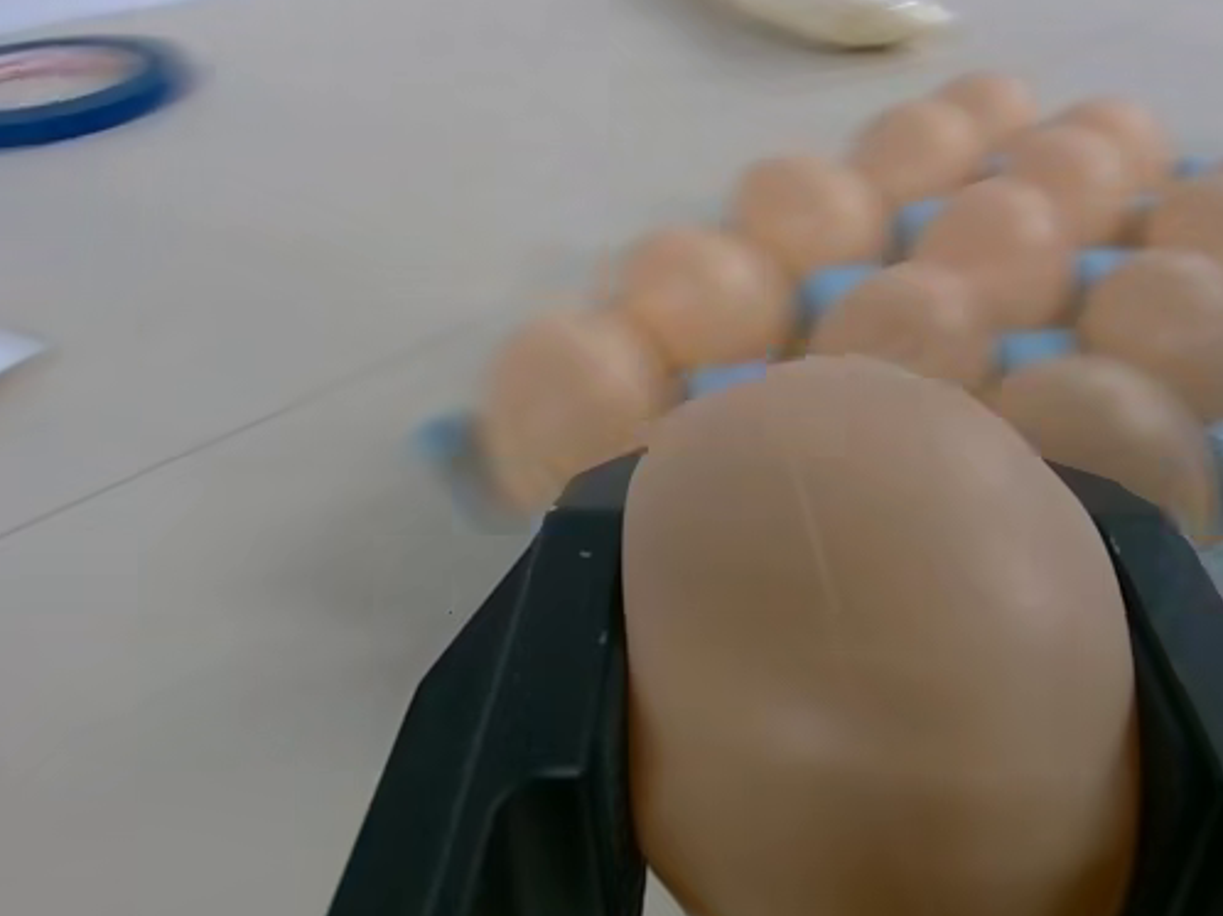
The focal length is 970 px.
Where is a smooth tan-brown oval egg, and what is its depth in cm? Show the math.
Position in the image: (882, 718)
Edges: (633, 694), (1131, 673)
Size in pixels = √((1131 − 633)² + (694 − 673)²) = 498 px
True size ≈ 3.3 cm
Depth = focal length × true size / size in pixels = 970 × 3.3 / 498 = 6.4 cm
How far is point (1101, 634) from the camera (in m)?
0.064
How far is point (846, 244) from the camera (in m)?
0.231
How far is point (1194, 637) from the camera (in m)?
0.064
